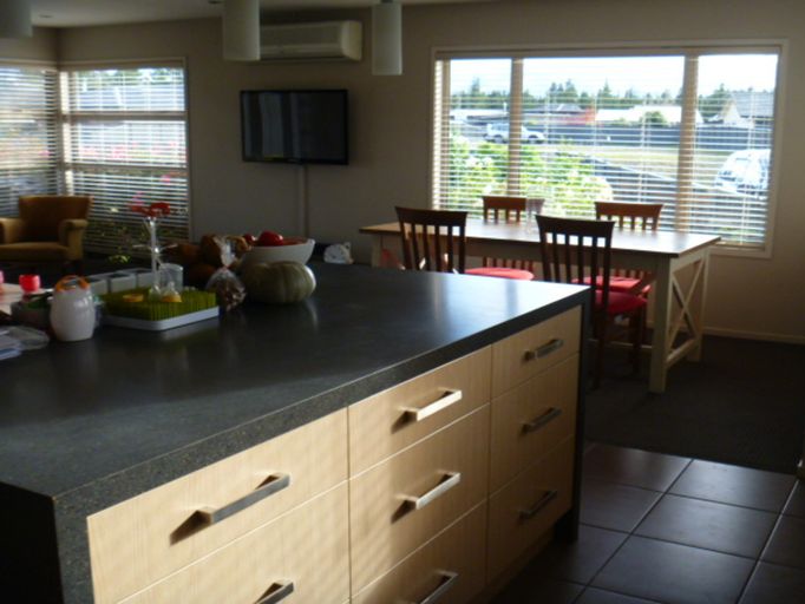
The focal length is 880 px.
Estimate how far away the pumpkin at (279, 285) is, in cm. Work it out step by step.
Edges: (242, 280), (316, 281)
Actual span ≈ 21.3 cm
Span in pixels = √((316 - 242)² + (281 - 280)²) = 74 px
Distance from the camera = focal length · actual span / span in pixels = 880 · 21.3 / 74 = 253.3 cm
